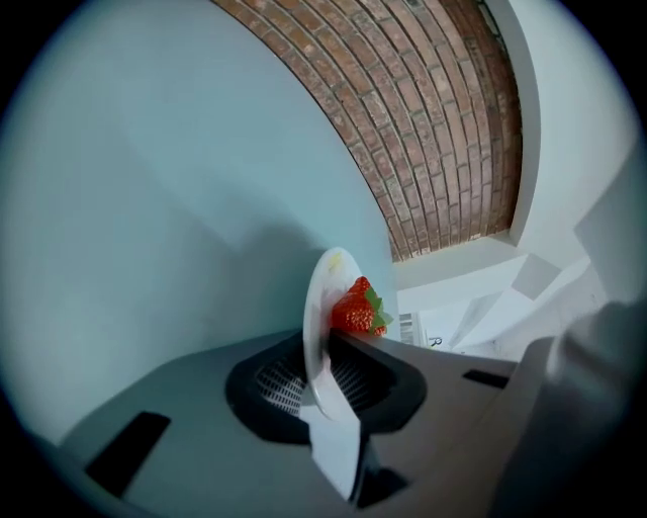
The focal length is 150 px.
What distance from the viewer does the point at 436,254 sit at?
75.9 cm

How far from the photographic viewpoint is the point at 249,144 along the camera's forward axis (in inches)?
4.10

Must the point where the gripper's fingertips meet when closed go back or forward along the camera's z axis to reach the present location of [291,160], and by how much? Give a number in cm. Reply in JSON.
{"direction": "forward", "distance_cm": 4.2}

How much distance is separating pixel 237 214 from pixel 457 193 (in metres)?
0.774

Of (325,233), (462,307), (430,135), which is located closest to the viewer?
(325,233)

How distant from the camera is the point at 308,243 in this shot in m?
0.138

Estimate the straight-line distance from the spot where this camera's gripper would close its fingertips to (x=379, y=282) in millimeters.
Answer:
219

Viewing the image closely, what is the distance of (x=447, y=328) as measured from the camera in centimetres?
185.8

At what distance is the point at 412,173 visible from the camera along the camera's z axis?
479 mm

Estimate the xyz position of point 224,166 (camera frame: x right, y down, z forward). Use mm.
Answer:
(-66, -60, 83)

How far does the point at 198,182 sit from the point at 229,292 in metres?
0.064

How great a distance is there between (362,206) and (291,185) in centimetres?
25.2

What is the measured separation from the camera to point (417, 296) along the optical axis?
0.826 m

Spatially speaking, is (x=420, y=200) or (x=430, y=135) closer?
(x=430, y=135)

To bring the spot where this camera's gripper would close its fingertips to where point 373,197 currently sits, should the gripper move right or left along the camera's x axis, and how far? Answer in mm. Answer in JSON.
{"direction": "right", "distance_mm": 188}

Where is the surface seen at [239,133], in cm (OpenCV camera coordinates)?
(-7.1, -10.3, 9.7)

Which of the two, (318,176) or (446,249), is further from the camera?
(446,249)

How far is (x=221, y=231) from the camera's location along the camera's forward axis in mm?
74

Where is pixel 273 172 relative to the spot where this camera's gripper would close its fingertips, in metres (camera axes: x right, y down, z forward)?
(-0.053, -0.128, 0.012)

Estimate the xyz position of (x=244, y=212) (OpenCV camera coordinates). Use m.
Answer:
(-0.051, -0.028, 0.089)

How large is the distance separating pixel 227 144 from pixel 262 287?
108 mm

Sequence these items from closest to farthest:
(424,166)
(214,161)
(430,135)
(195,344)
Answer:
1. (195,344)
2. (214,161)
3. (430,135)
4. (424,166)

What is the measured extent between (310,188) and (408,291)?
0.846m

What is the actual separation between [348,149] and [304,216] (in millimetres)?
465

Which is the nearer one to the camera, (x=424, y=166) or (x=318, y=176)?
(x=318, y=176)

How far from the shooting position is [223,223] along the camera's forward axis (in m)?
0.076

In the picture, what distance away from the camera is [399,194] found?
55.7 cm
